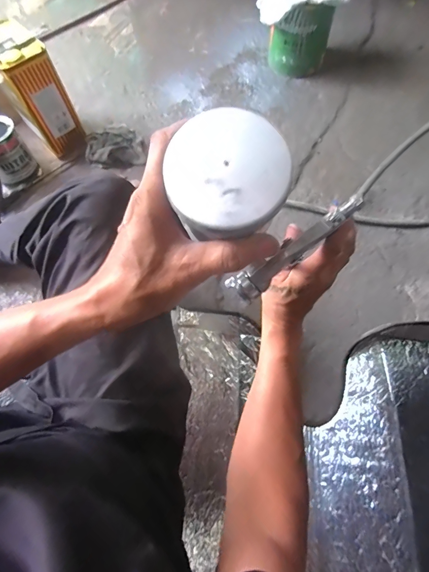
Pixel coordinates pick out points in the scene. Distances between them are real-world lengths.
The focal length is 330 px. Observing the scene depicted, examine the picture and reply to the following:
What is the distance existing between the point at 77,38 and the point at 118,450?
1218mm

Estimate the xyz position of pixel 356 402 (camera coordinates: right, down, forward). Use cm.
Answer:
(23.4, 19.0, 55.5)

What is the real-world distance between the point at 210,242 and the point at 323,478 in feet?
1.617

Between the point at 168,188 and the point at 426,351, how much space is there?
586 millimetres

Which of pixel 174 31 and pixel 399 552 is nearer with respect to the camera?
pixel 399 552

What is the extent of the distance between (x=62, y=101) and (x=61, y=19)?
61.3 centimetres

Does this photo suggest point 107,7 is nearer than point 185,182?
No

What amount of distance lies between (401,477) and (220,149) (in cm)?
54.2

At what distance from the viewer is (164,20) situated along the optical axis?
106.7 cm

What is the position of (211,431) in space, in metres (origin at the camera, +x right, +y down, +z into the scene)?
(-0.005, 0.246, 0.577)

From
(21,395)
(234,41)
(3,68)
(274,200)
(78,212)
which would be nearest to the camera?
(274,200)

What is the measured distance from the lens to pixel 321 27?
0.807m

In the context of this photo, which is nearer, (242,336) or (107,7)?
(242,336)

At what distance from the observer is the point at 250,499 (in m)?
0.356

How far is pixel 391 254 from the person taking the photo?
2.240ft

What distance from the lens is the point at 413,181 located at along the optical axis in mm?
734

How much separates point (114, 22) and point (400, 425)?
4.588 ft

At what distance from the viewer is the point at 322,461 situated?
1.799 feet

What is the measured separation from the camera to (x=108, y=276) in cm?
23.4

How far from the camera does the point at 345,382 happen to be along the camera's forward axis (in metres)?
0.570

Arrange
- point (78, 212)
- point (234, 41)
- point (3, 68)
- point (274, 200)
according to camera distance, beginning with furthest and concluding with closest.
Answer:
point (234, 41), point (3, 68), point (78, 212), point (274, 200)

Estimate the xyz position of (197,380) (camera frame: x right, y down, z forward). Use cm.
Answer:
(-3.1, 16.7, 60.1)

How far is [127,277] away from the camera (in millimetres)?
224
